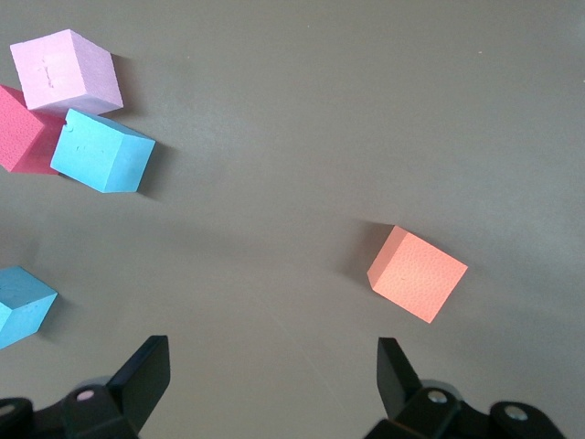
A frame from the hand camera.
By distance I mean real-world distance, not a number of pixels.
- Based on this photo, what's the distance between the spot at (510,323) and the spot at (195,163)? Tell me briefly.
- It comes to 372 mm.
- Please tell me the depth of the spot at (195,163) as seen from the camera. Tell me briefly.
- 382 mm from the camera.
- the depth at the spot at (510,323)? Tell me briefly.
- That's 365 mm.
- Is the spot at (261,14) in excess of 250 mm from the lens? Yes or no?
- yes
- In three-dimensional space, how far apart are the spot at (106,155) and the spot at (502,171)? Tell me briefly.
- About 383 mm, straight-line.
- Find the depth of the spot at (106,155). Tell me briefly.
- Roughly 329 mm from the viewpoint.
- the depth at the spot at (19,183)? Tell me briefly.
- The depth is 406 mm.
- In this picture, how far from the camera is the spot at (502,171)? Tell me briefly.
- Roughly 350 mm from the viewpoint.
